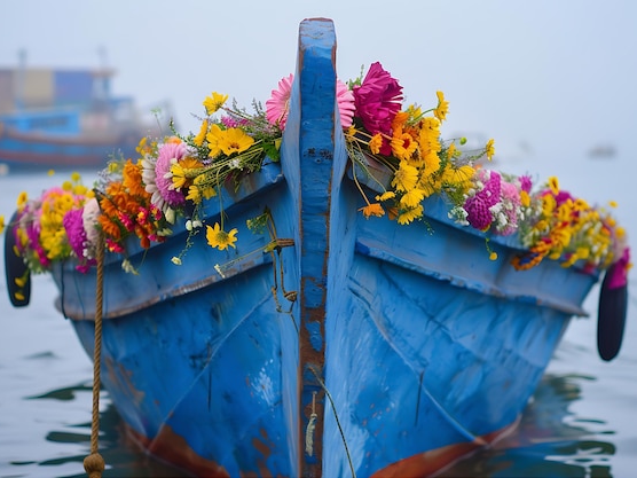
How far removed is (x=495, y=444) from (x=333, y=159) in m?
3.52

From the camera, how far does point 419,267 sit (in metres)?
4.66

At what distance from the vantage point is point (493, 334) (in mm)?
5641

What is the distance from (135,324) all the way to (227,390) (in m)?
0.79

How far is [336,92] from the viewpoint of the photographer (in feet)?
12.0

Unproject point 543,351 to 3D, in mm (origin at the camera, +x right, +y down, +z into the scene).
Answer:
(1494, 745, 6655)

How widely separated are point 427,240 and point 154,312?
149cm

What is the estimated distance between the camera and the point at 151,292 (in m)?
5.15

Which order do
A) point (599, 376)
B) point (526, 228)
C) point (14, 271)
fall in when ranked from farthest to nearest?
point (599, 376)
point (14, 271)
point (526, 228)

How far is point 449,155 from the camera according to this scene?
175 inches

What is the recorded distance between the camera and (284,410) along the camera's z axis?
4.60m

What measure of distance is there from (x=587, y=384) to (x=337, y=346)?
207 inches

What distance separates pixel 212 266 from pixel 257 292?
0.32 meters

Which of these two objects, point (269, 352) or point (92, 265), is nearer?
point (269, 352)

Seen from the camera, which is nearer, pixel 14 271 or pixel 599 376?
pixel 14 271

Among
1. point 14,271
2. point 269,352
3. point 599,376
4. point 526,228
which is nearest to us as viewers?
point 269,352

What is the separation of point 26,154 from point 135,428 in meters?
48.6

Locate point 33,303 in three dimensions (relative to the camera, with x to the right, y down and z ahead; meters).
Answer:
(-3.88, 0.87, 13.62)

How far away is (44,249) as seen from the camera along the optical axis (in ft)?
19.8

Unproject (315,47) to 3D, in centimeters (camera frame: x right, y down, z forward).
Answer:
(-1, -68, 356)

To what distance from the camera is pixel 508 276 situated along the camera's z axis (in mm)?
5560

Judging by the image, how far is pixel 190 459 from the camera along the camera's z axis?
565cm

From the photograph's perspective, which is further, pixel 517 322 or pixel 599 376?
pixel 599 376
